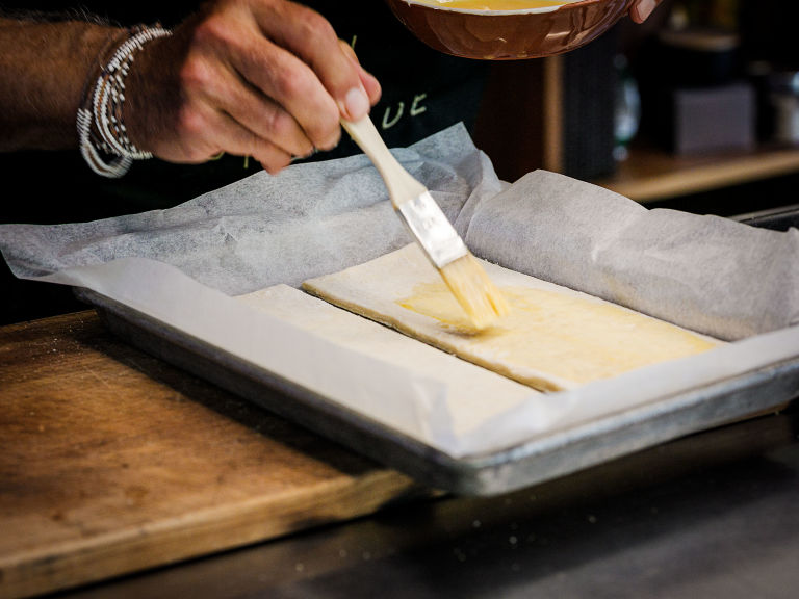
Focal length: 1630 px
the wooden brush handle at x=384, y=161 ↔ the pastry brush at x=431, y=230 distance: 4.4cm
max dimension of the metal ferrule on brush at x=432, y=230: 3.9cm
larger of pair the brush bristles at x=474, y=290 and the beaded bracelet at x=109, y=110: The beaded bracelet
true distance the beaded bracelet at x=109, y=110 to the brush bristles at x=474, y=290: 22.6cm
